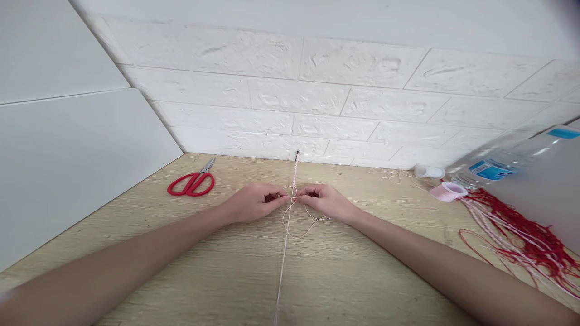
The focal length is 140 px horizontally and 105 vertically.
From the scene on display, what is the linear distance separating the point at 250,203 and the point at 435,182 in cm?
53.0

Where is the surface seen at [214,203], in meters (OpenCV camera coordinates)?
(-0.170, 0.115, 0.307)

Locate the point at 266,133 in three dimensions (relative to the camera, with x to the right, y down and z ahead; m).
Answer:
(-0.071, -0.102, 0.371)

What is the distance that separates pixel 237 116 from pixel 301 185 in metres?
0.270

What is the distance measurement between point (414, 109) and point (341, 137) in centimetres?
16.4

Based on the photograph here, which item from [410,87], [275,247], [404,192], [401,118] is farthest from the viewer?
[404,192]

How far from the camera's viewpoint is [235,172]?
0.389 m

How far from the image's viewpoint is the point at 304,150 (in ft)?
1.357

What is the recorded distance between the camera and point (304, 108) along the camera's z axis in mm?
310

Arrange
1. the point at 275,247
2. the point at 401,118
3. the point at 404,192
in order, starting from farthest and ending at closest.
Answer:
the point at 404,192 → the point at 401,118 → the point at 275,247

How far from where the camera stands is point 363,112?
0.313m

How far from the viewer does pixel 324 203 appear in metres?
0.252

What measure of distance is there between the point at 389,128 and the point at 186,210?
0.512 meters

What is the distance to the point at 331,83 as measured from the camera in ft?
0.883

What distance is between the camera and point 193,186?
13.05 inches

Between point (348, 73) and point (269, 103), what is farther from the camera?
point (269, 103)

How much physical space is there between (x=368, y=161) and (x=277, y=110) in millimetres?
333

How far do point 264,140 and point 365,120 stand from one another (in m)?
0.258

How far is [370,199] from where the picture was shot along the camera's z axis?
35.0 centimetres

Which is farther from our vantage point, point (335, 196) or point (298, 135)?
point (298, 135)

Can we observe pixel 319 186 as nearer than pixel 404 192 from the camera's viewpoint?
Yes

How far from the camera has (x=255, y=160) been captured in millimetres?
444

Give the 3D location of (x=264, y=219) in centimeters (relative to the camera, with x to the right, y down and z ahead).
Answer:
(-5.8, 14.9, 28.5)
